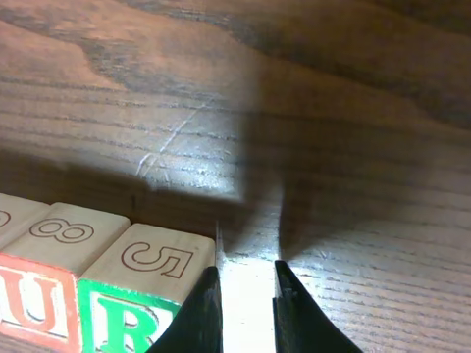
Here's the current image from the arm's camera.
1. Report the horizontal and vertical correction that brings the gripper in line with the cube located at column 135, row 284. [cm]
Jog 2.6 centimeters to the left and 1.1 centimeters up.
